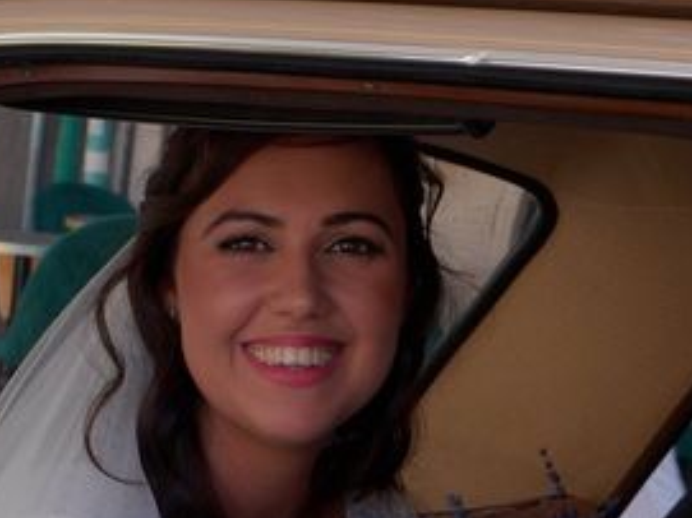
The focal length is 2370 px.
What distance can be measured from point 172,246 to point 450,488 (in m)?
0.83

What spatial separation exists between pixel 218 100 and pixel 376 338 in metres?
0.79

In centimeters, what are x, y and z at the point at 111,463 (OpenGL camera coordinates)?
(-23, -20, -234)

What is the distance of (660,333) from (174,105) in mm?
1428

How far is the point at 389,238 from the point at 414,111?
0.79 metres

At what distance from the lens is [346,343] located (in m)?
2.39

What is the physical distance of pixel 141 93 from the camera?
1683 mm

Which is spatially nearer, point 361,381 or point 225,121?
point 225,121

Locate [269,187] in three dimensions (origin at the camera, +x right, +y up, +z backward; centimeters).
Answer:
(-7, 7, -232)

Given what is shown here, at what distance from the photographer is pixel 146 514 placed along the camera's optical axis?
2323mm

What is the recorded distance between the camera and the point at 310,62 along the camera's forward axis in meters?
1.46

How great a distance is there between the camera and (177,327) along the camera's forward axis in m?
2.48

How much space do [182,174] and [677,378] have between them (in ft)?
3.43

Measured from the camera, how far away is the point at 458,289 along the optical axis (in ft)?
10.2

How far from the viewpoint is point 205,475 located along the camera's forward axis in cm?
241

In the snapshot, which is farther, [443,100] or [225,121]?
[225,121]

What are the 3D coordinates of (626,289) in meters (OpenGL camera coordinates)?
(0.36, -0.04, -3.09)

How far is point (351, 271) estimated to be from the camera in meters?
2.39

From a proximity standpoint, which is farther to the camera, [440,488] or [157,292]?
[440,488]

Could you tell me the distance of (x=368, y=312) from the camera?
2400mm

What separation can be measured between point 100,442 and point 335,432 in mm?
343

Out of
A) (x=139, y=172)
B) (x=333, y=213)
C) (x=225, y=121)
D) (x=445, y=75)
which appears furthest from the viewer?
(x=139, y=172)

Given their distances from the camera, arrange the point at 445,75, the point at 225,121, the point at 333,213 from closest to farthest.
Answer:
the point at 445,75, the point at 225,121, the point at 333,213
